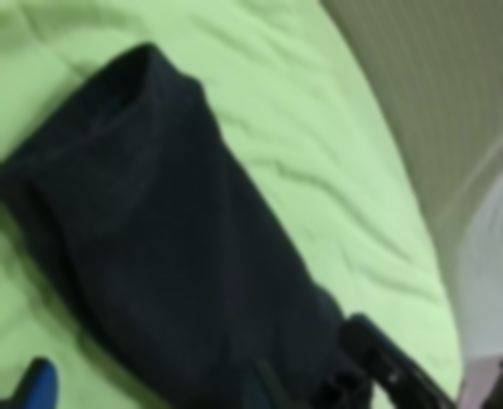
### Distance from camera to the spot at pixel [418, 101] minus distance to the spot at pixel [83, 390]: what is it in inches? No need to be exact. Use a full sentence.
Relative to the camera, the spot at pixel [418, 101] is deeper than the spot at pixel [83, 390] by 16 inches.

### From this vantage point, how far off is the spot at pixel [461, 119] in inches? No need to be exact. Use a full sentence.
Along the camera's viewing axis, the spot at pixel [461, 119] is 22 inches out.

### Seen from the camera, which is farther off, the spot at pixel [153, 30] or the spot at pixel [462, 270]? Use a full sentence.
Between the spot at pixel [153, 30] and the spot at pixel [462, 270], the more distant from the lens is the spot at pixel [462, 270].

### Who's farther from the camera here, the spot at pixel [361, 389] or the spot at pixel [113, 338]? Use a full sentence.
Depth comparison of the spot at pixel [361, 389] and the spot at pixel [113, 338]: the farther is the spot at pixel [361, 389].

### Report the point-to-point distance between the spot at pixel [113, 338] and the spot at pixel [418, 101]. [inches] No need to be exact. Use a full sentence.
The distance of the spot at pixel [113, 338] from the spot at pixel [418, 101] is about 22 inches.

